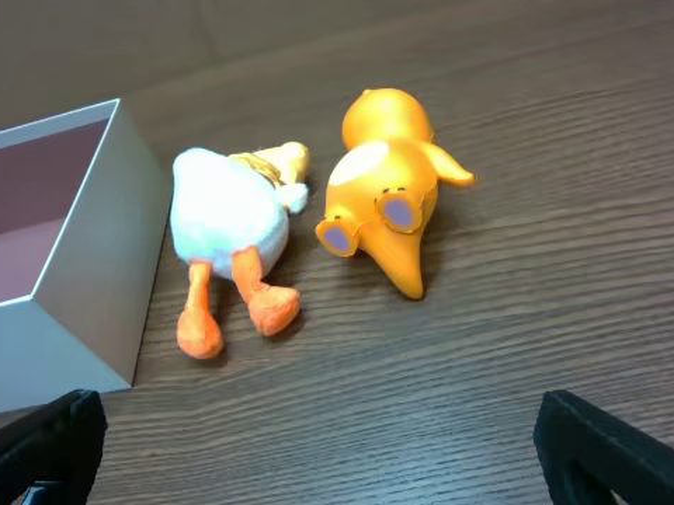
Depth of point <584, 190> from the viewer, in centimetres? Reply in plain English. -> From the viewpoint of this photo, point <584, 190> is 30.3 cm away.
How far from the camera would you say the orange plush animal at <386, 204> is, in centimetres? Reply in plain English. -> The orange plush animal at <386, 204> appears at a camera distance of 23.9 cm.
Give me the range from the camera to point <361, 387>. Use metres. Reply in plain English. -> In camera coordinates, point <361, 387> has a depth of 0.240 m.
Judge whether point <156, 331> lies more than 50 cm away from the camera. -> No
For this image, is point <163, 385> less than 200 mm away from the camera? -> No
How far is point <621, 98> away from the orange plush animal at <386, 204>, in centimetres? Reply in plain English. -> In the real scene, point <621, 98> and the orange plush animal at <386, 204> are separated by 24.6 cm, point to point.
